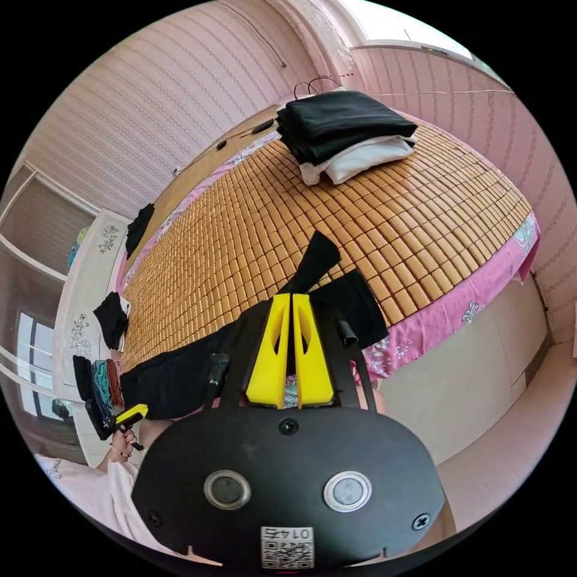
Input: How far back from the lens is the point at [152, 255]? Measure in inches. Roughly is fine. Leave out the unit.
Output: 30
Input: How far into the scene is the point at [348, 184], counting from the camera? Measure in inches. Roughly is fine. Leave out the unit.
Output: 13
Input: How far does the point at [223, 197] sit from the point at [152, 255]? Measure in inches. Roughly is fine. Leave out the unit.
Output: 23
